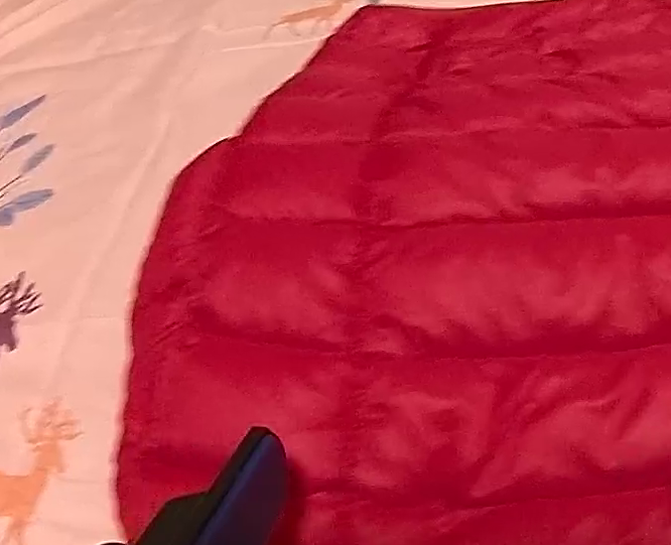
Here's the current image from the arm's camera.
**Question:** How far from the camera would you say the red jacket seen at 606,258 is? In m, please. Number only.
**Answer:** 0.139

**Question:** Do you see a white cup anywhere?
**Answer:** no

